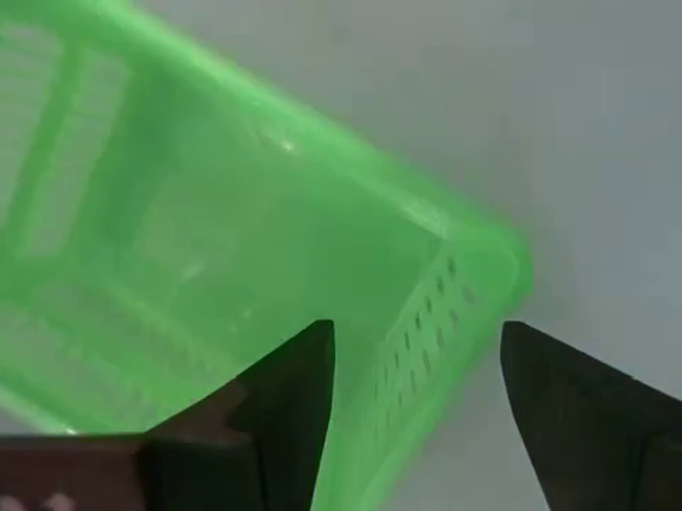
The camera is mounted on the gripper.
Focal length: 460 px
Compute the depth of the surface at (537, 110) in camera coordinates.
Roughly 16 centimetres.
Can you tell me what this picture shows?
A green plastic basket with slotted sides sits on a plain greyish surface, with the two dark jaws of a gripper reaching in from the bottom of the view.
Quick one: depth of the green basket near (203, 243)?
Roughly 19 centimetres.
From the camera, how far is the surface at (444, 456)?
Roughly 19 centimetres.
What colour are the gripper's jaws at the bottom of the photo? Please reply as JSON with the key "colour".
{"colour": "black"}
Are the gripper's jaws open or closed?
Open
